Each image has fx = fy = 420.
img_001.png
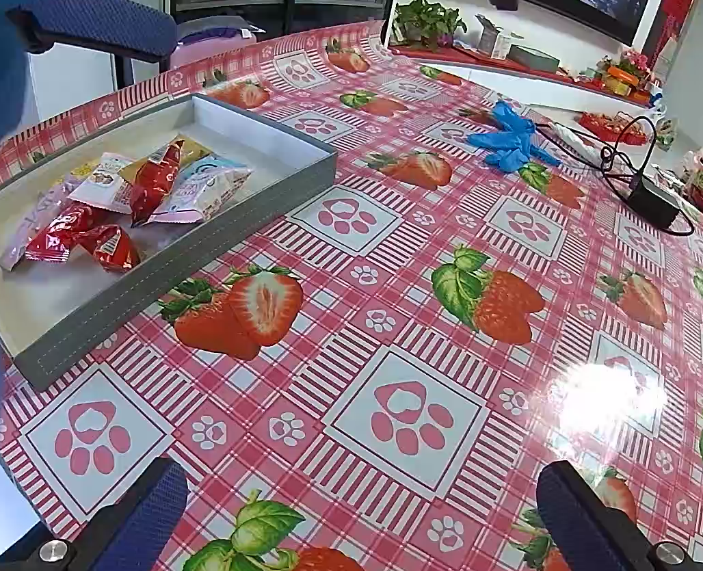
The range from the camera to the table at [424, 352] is 25 centimeters.
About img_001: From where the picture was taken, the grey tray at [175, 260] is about 26 centimeters away.
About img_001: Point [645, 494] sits 19 centimeters from the camera.
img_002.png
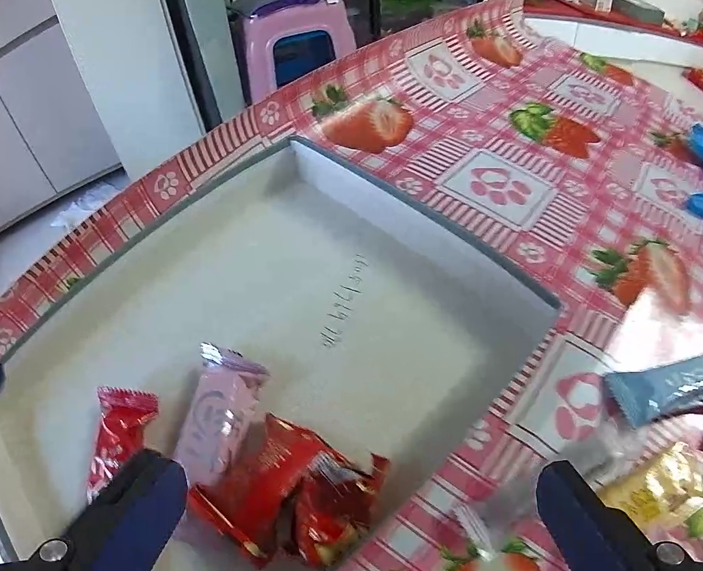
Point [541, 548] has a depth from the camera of 15 centimeters.
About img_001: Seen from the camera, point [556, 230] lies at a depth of 37 centimeters.
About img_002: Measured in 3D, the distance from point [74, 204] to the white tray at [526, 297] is 147 centimeters.
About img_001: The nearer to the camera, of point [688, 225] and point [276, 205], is point [276, 205].
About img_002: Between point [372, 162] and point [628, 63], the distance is 232 centimeters.
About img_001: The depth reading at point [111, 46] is 10 centimeters.
